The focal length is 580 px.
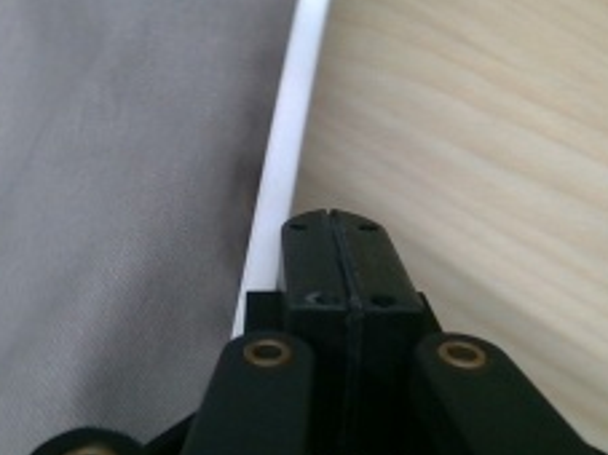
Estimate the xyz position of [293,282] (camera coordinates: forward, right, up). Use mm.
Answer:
(87, -2, -8)

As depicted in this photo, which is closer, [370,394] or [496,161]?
[370,394]

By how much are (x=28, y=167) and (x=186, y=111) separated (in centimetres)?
5.1

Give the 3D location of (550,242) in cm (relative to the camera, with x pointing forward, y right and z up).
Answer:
(17.8, 7.3, -0.4)

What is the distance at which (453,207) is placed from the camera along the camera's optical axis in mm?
179

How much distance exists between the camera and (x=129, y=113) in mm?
179

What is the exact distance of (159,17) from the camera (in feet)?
0.612

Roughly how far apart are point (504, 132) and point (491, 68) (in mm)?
22

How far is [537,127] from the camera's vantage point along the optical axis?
186 millimetres

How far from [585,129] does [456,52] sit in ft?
0.153

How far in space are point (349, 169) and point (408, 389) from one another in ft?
0.364

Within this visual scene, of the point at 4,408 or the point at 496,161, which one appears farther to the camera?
the point at 496,161

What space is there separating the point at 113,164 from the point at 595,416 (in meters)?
0.157

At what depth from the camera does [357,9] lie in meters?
0.193

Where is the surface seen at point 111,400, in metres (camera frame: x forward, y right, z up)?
(0.158, -0.053, -0.048)

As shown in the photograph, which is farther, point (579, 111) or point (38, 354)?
point (579, 111)

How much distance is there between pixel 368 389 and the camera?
0.081 m

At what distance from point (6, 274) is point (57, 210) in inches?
0.93

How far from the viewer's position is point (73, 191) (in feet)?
0.565

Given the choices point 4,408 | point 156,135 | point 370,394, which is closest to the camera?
point 370,394

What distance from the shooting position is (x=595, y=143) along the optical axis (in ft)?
0.608

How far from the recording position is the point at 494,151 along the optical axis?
0.183m

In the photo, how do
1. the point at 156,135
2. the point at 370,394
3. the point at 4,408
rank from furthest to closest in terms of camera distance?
the point at 156,135 → the point at 4,408 → the point at 370,394
